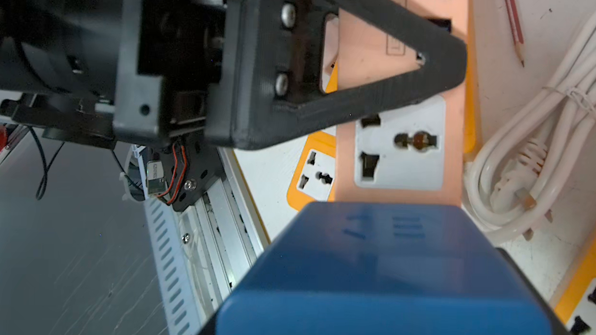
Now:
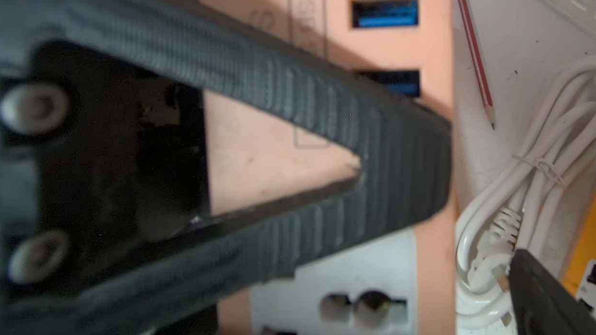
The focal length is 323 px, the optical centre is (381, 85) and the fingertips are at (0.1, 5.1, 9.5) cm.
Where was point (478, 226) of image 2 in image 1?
[503, 153]
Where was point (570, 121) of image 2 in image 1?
out of view
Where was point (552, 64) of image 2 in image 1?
[590, 2]
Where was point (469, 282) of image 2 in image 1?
[492, 203]
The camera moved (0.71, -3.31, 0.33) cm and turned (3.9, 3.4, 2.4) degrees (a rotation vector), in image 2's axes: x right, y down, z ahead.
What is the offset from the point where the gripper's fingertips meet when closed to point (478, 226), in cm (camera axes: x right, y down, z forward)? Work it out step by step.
Same point in image 1: (503, 153)
Lens distortion: small, but non-square pixels can throw off triangulation
Depth ≈ 21.4 cm
Right of the camera ≈ 6.4 cm
Down from the camera ≈ 8.7 cm
From the fingertips = (right, down, depth) - fingertips = (6.4, 8.7, 21.4) - (0.1, 5.1, 9.5) = (6.3, 3.6, 11.9) cm
If I closed now, would that point be between the fingertips? no
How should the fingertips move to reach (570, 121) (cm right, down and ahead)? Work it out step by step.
Same point in image 1: out of view, so can't triangulate
Depth ≈ 21.6 cm
Right of the camera ≈ 12.7 cm
Down from the camera ≈ 2.2 cm
From the fingertips = (right, down, depth) - fingertips = (12.7, 2.2, 21.6) - (0.1, 5.1, 9.5) = (12.6, -2.9, 12.1) cm
If I closed now, would that point be between the fingertips? no
